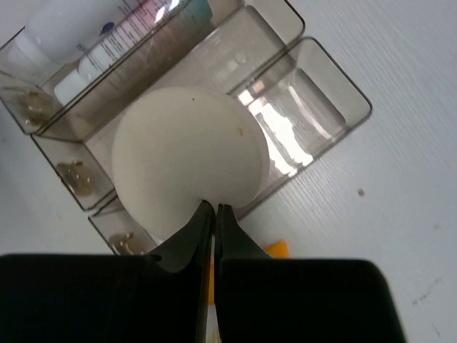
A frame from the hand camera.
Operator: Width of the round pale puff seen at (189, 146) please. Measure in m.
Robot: 0.055 m
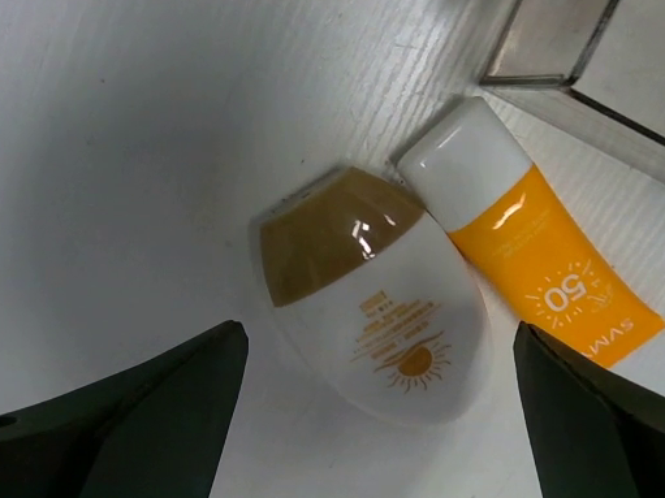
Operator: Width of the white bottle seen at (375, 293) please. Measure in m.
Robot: 0.060 m
